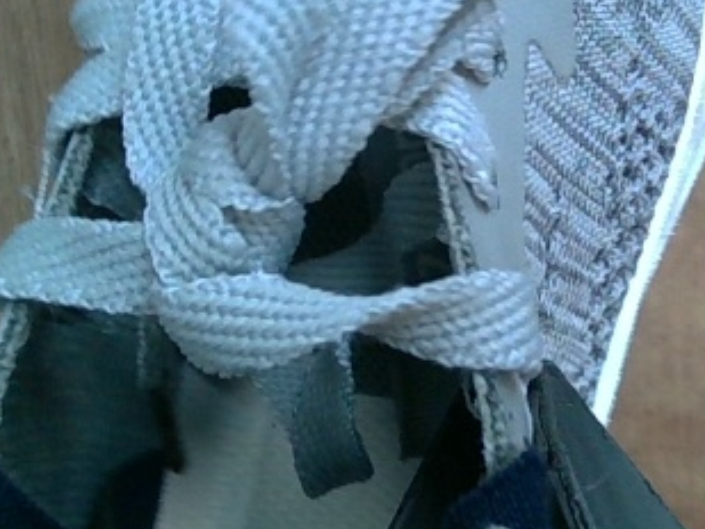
**What is the distance between the camera and the surface at (685, 299) (millimetres)?**
187 mm

**What is the distance between the camera and the surface at (236, 10) (millimetres)?**
73 mm

**What is the distance between the camera and the surface at (655, 413) (millimetres)?**
193 mm

**What is the distance between the camera and the surface at (665, 124) (millimetres)?**
113 mm

**What is the distance between the camera and the surface at (402, 108) (millimetres)?**
73 mm

